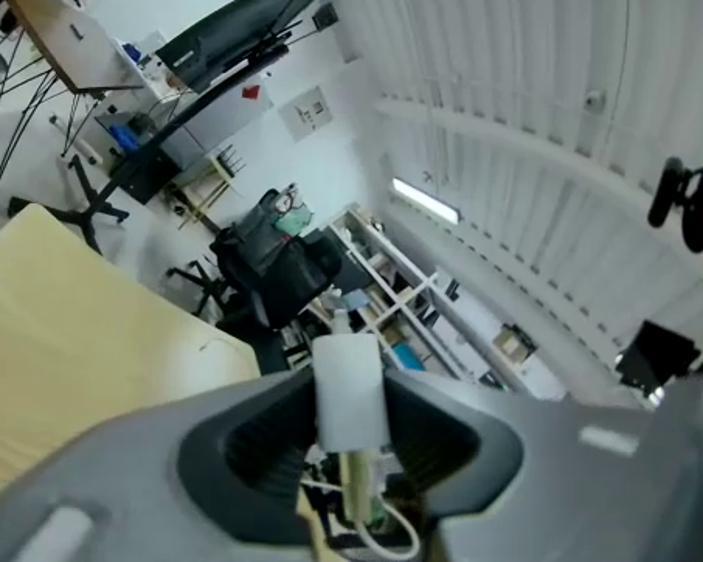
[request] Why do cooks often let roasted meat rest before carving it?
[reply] Resting helps the meat hold on to its juices when it is cut.
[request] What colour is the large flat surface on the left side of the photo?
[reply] Pale yellow
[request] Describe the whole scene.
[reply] The view is tilted and shows a room with white walls, a ribbed ceiling and a long bright light. A black office chair stands near shelves filled with assorted items, with desks and a screen further to the upper left. Grey gripper parts fill the bottom of the view, with a pale object between them.
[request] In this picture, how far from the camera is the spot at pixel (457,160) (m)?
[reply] About 2.39 m
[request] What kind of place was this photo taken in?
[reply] An indoor workshop or office
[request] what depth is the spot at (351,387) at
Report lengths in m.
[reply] About 0.10 m
